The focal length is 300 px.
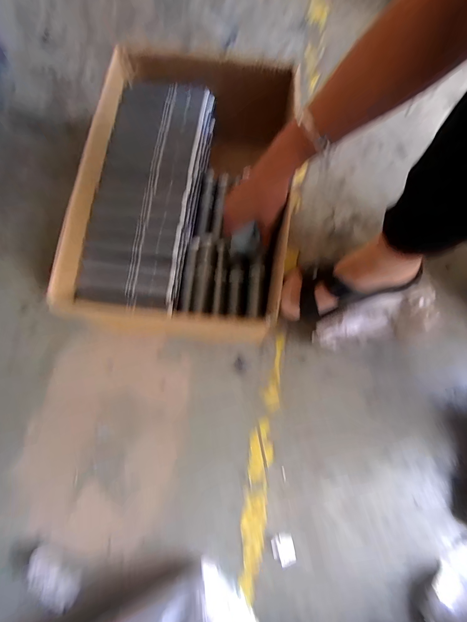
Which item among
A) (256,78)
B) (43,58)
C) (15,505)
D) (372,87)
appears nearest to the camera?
(372,87)

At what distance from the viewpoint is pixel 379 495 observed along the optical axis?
1.525 ft

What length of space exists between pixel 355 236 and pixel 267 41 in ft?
1.616

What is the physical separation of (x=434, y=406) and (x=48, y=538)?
620mm

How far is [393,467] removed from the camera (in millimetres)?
474

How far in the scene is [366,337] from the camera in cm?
49.4

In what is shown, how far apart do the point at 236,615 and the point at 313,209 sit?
2.205 feet

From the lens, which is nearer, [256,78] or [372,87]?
[372,87]

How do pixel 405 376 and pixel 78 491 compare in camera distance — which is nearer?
pixel 78 491

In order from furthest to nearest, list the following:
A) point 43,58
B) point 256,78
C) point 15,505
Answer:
1. point 43,58
2. point 256,78
3. point 15,505

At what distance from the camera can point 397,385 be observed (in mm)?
497

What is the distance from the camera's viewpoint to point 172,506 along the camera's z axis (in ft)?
1.499

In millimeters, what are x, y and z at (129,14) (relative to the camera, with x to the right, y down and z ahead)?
(-246, -701, 713)

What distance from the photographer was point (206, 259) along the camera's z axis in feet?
1.467

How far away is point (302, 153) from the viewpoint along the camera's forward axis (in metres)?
0.348

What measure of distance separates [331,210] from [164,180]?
12.57 inches

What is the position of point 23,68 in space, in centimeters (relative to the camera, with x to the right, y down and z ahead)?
(-42.4, -48.9, 60.8)

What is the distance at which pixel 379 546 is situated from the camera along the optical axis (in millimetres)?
443

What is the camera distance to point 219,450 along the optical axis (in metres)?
0.489

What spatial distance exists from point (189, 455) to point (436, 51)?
0.568 m

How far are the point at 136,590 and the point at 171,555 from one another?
6.4 centimetres

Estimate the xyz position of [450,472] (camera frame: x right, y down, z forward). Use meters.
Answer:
(0.337, 0.251, 0.468)

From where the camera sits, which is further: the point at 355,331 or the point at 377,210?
the point at 377,210
